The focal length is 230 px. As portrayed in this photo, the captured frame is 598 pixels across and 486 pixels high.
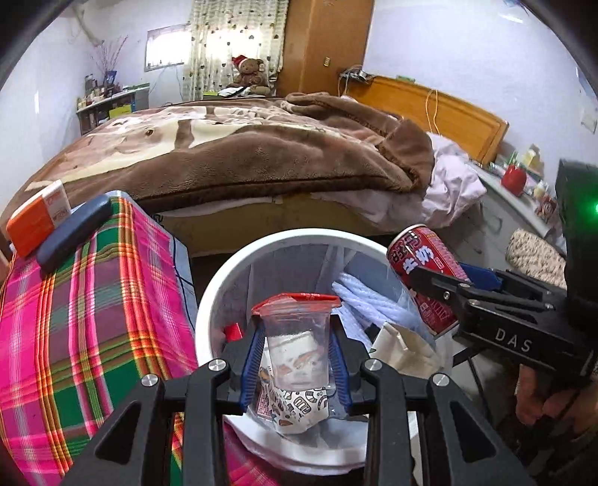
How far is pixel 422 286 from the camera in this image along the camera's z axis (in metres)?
0.140

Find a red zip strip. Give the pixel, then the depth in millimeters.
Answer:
(299,298), 110 millimeters

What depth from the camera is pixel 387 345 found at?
0.180 meters

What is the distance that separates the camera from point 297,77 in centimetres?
147.1

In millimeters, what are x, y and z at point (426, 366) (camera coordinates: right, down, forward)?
(112, 90, 162)

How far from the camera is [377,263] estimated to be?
0.878 feet

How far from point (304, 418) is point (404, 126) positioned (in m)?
0.871

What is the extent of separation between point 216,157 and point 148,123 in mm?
870

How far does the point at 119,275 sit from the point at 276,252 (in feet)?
0.584

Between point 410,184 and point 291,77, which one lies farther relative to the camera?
point 291,77

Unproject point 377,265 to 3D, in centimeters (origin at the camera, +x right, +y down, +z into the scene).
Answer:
(9.8, 0.3, 26.8)

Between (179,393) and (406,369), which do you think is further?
(406,369)

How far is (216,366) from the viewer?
0.075 m

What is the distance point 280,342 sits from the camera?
10.9 centimetres

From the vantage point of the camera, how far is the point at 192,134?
2.206ft

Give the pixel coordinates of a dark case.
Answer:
[74,231]

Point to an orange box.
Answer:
(35, 220)

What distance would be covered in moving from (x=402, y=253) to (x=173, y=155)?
55.3 cm

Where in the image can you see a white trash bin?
(212,299)

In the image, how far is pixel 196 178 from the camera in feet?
1.517

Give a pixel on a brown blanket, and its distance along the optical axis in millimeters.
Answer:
(243, 157), 495 millimeters

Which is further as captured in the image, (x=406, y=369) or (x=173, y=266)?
(x=173, y=266)
